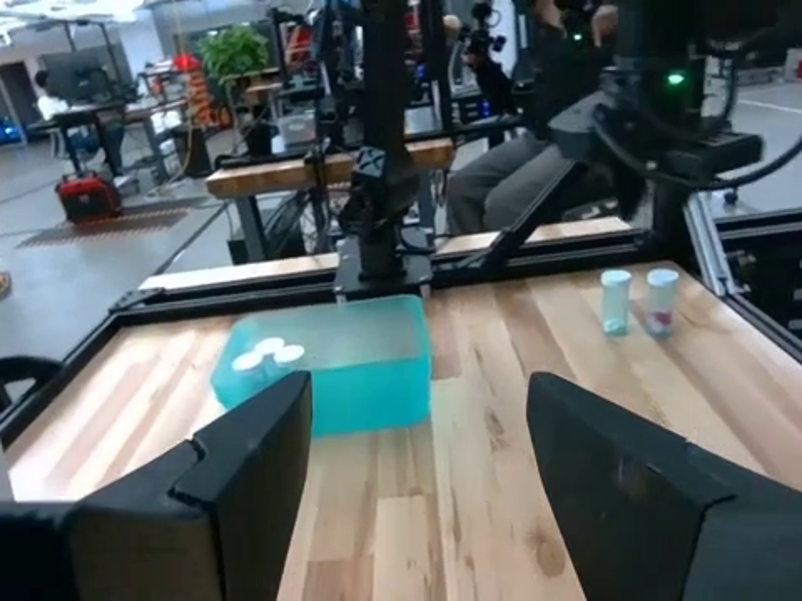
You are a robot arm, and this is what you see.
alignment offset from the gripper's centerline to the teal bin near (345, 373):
2 inches left; 6 inches down.
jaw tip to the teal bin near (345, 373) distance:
13 inches.
